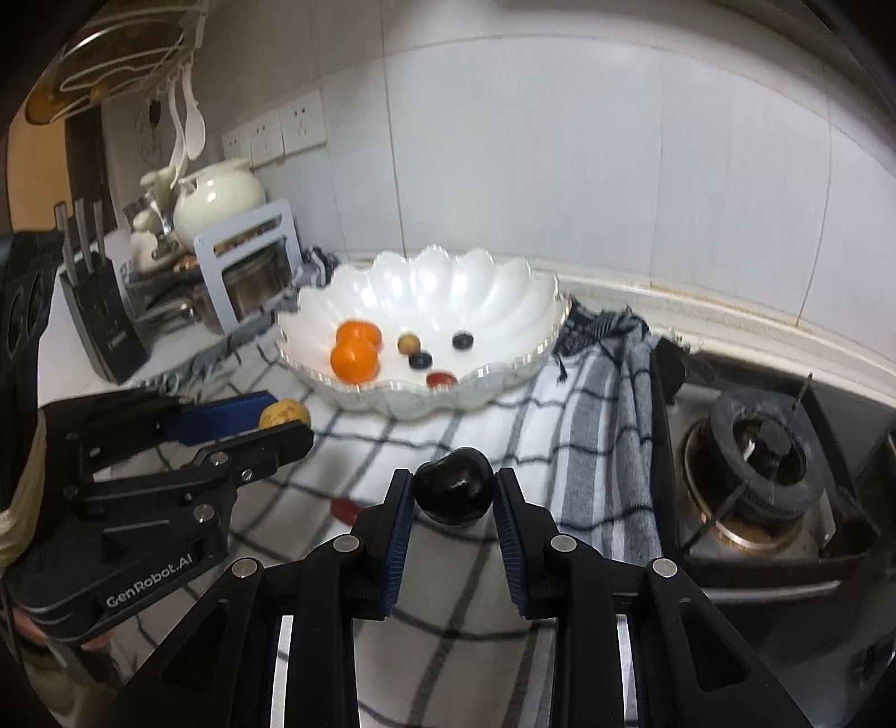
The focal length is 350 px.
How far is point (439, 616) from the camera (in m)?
0.161
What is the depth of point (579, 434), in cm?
24.3
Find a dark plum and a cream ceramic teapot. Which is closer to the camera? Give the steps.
Dark plum: pixel (455, 490), depth ≈ 10.9 cm
Cream ceramic teapot: pixel (219, 193), depth ≈ 34.6 cm
Compare the depths: 10.9 < 34.6
Answer: dark plum
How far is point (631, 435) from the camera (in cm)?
20.2
